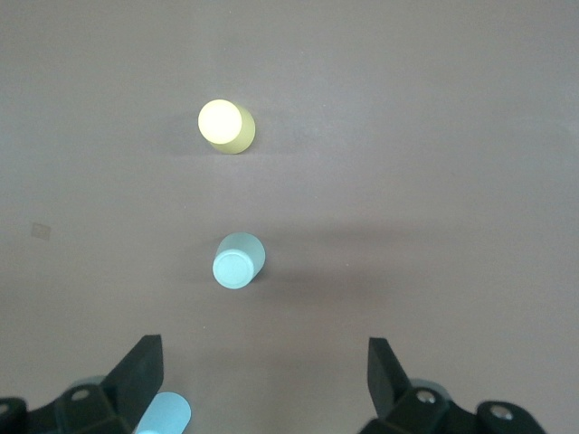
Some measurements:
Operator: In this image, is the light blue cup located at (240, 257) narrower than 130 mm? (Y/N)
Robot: Y
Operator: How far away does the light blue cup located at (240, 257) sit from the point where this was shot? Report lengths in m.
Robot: about 0.472 m
